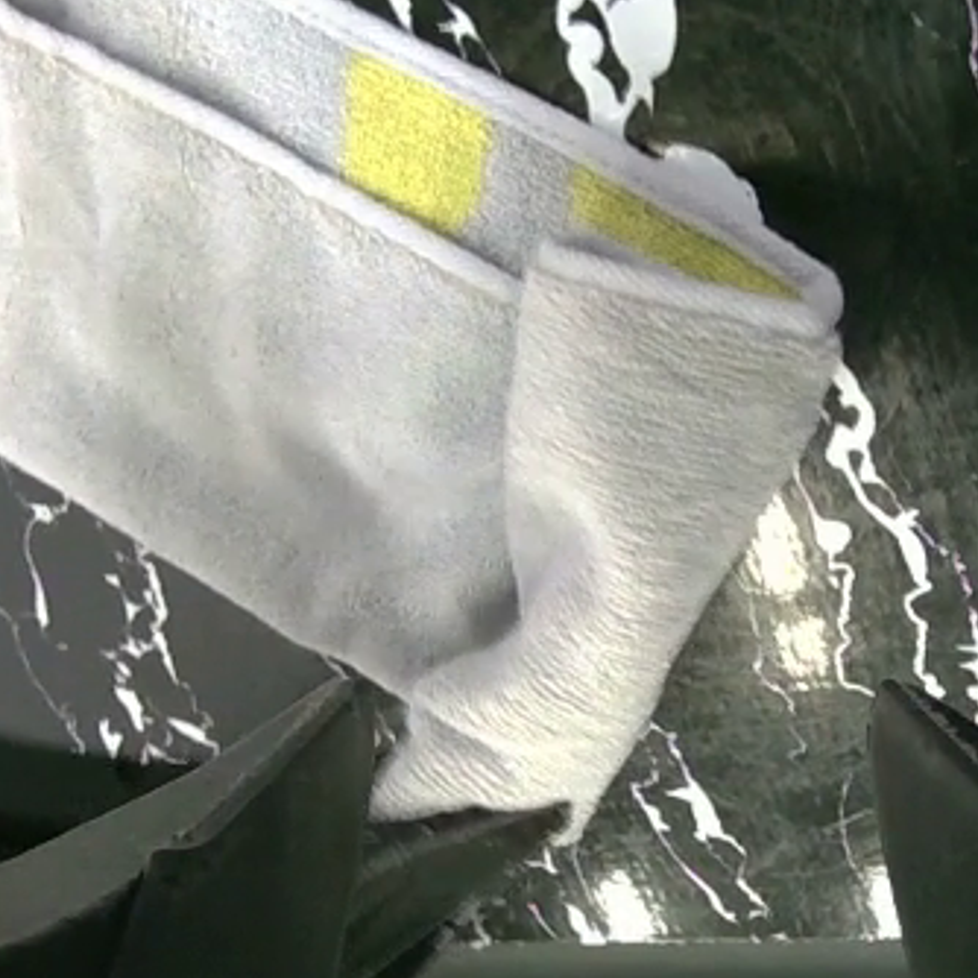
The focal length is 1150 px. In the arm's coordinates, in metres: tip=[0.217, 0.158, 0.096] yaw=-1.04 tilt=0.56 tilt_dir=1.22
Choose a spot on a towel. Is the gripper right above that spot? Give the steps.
Towel: at (428, 367)
Where the gripper would land: (758, 527)
Gap right in the image ~ -0.075 m
Gap up in the image ~ 0.016 m
Image right, in the arm's axes = (cos(yaw), sin(yaw)) = (cos(-1.04), sin(-1.04)) = (0.506, -0.862)
Image up, in the arm's axes = (-sin(yaw), cos(yaw)) = (0.862, 0.506)
Move = gap right * image right + gap up * image up = -0.075 * (0.506, -0.862) + 0.016 * (0.862, 0.506) = (-0.024, 0.073) m
New position = tip + move = (0.217, 0.158) + (-0.024, 0.073) = (0.193, 0.231) m
Length of the move = sqrt((-0.024)**2 + 0.073**2) = 0.077 m
Lined up (within 0.02 m)? 0.077 >= 0.02, so no
